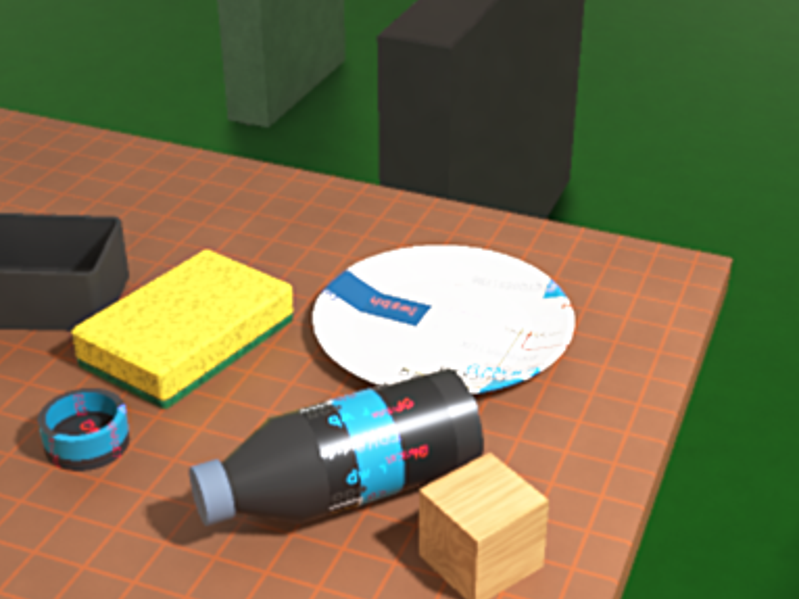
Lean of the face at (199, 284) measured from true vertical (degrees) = 90
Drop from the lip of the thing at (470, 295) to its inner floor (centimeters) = 1
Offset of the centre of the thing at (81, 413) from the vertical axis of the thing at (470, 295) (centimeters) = 22
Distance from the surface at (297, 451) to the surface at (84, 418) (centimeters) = 16
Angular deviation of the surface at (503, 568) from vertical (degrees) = 0
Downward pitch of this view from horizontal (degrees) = 34
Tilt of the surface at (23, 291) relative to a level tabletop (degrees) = 90
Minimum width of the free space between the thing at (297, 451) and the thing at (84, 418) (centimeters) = 7
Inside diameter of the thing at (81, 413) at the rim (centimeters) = 4
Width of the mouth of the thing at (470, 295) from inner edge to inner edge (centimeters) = 15
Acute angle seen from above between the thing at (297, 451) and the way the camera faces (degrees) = 66
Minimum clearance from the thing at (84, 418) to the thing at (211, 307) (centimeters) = 2
